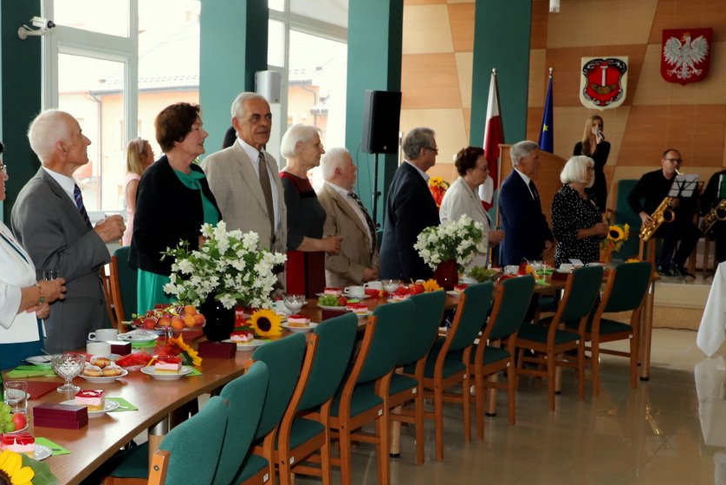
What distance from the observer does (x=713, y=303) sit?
8869 millimetres

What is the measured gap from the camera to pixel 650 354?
28.2 ft

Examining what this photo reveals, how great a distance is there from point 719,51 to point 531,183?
703 centimetres

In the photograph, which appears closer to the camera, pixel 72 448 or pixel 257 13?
pixel 72 448

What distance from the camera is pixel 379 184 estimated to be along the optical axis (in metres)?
12.6

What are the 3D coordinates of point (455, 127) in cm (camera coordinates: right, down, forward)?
(134, -169, 1461)

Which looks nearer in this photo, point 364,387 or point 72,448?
point 72,448

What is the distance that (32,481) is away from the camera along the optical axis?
203 centimetres

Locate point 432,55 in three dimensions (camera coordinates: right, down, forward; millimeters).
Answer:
(1014, -2760, 14785)

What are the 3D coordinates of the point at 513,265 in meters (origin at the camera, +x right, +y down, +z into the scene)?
(1.16, 0.18, 7.66)

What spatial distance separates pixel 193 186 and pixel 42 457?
9.01ft

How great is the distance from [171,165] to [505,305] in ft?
7.25

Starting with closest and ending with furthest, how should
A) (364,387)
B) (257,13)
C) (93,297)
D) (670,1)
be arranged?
(93,297)
(364,387)
(257,13)
(670,1)

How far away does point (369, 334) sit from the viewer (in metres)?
4.26

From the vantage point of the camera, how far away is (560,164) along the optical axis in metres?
13.1

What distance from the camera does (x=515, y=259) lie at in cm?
766

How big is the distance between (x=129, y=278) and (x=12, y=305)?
11.2ft

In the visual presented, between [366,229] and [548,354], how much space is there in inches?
60.5

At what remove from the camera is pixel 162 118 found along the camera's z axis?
4.71 m

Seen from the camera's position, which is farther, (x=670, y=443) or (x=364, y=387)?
(x=670, y=443)

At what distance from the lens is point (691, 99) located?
44.8ft

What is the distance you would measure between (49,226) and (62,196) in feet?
0.49

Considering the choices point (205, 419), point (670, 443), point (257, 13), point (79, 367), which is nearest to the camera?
point (205, 419)
